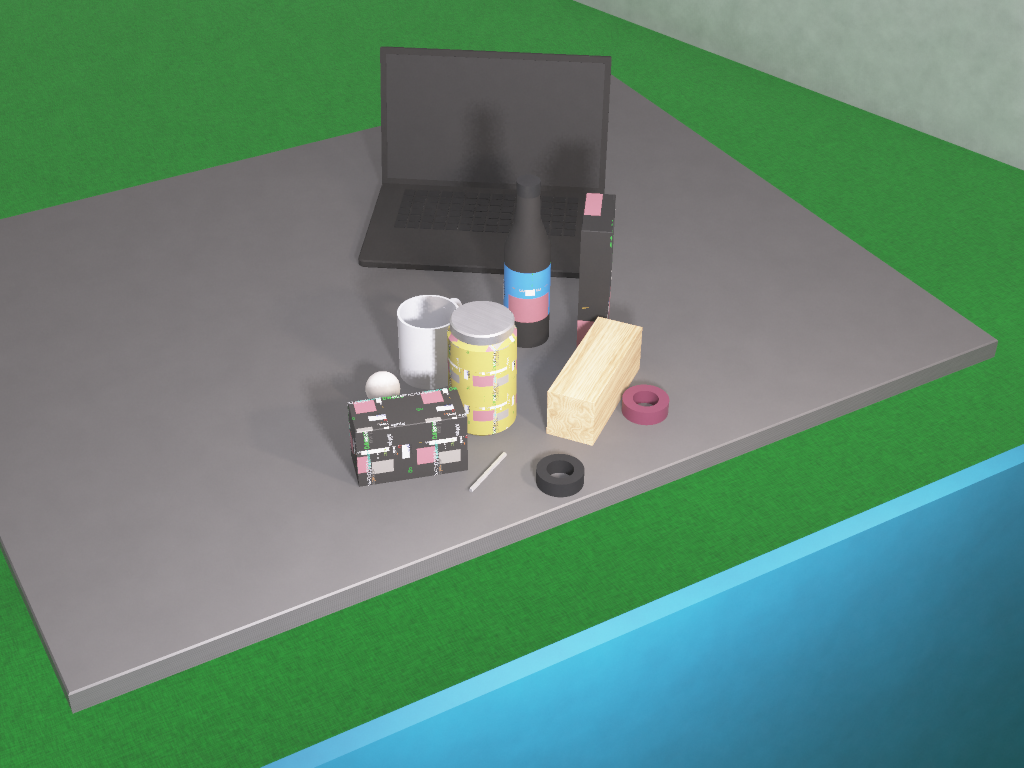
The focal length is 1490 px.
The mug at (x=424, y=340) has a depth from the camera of 1.83 m.
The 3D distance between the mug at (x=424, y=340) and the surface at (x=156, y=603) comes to 0.47 m.
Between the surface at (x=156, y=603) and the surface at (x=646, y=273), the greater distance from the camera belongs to the surface at (x=646, y=273).
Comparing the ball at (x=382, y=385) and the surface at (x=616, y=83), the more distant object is the surface at (x=616, y=83).
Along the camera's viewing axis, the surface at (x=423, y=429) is 1.69 m out.
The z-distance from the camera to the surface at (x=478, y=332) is 1.71 m.
